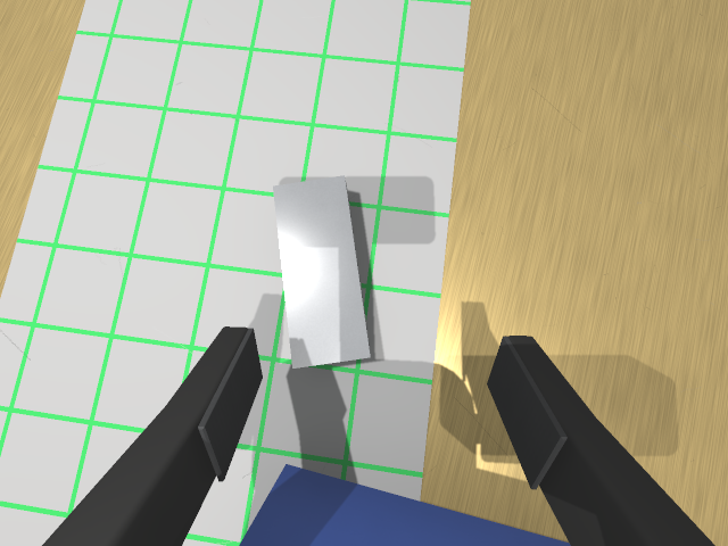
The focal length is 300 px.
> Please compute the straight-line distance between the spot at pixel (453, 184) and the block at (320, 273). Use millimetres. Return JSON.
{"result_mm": 80}
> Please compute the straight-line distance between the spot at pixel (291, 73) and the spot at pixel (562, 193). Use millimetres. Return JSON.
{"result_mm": 151}
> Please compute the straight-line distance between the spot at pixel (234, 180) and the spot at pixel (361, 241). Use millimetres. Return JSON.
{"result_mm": 71}
